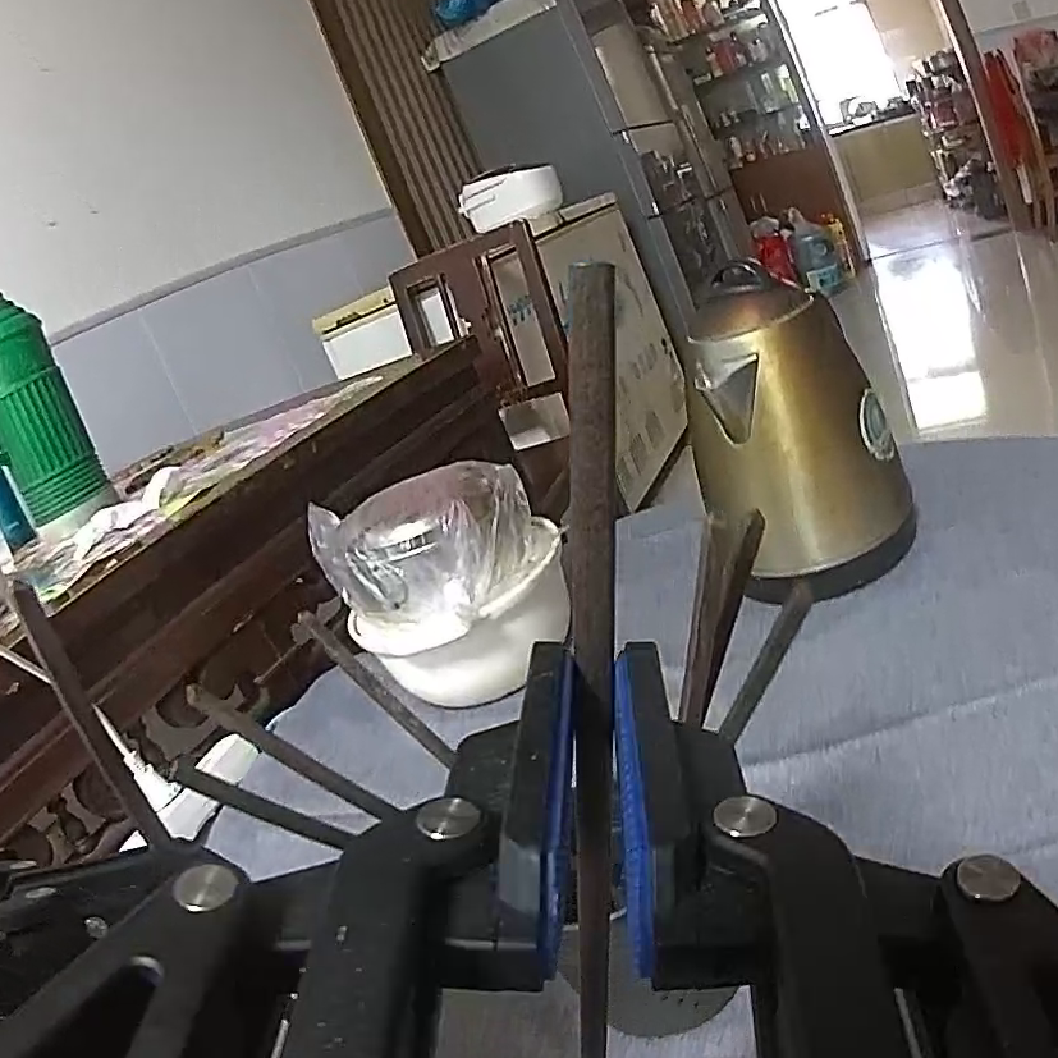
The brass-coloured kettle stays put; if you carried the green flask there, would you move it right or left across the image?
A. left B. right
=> B
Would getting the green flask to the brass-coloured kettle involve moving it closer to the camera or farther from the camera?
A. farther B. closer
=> B
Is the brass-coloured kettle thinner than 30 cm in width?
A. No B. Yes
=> B
